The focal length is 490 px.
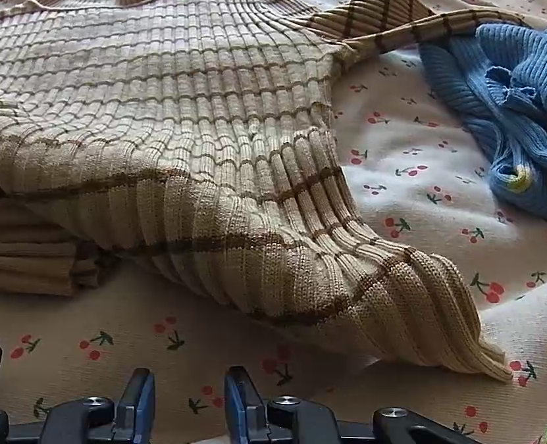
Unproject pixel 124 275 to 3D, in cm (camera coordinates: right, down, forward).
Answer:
(-6.4, 2.3, 20.5)

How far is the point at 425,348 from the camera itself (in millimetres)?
149

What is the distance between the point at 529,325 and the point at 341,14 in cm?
29.4

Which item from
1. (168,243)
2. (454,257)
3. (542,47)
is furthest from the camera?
(542,47)

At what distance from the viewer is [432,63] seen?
0.369 m

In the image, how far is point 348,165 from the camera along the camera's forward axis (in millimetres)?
297

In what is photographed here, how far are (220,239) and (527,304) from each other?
0.436ft

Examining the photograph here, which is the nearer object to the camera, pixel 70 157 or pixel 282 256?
pixel 282 256

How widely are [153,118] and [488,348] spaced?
24.2 cm

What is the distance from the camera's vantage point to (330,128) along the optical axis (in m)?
0.309

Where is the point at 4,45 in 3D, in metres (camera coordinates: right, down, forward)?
(-0.243, -0.172, 0.390)

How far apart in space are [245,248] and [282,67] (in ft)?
0.723

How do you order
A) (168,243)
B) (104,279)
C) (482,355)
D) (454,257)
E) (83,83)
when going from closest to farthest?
(482,355)
(168,243)
(104,279)
(454,257)
(83,83)

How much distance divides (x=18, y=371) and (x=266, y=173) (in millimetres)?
144

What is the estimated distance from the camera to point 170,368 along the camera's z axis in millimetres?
188

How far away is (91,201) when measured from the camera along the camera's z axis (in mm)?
183

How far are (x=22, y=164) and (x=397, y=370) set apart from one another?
6.77 inches

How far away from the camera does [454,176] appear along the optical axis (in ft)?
0.905

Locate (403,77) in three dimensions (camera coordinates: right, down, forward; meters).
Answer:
(0.106, -0.115, 0.373)

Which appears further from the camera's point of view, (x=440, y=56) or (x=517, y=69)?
(x=440, y=56)

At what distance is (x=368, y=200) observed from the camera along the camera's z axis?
0.819 ft

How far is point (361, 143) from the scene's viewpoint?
0.317 meters

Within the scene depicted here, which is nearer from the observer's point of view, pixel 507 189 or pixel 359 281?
pixel 359 281
